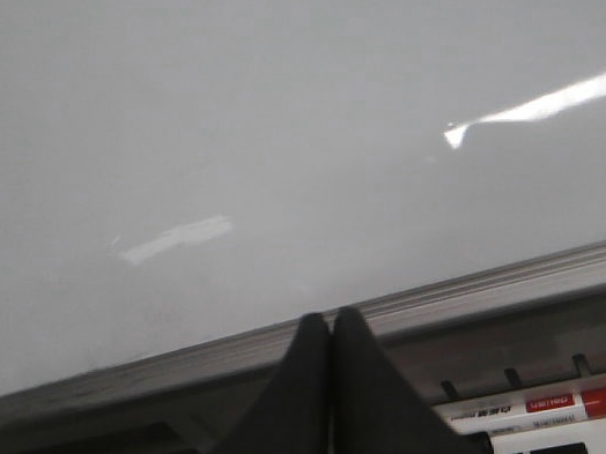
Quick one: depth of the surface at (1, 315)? The surface at (1, 315) sits about 36.7cm away.
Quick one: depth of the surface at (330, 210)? The surface at (330, 210) sits about 27.8cm away.
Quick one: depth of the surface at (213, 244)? The surface at (213, 244) sits about 30.5cm away.
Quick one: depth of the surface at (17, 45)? The surface at (17, 45) sits about 33.9cm away.
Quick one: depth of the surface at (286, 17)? The surface at (286, 17) sits about 27.6cm away.
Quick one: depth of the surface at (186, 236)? The surface at (186, 236) sits about 31.1cm away.
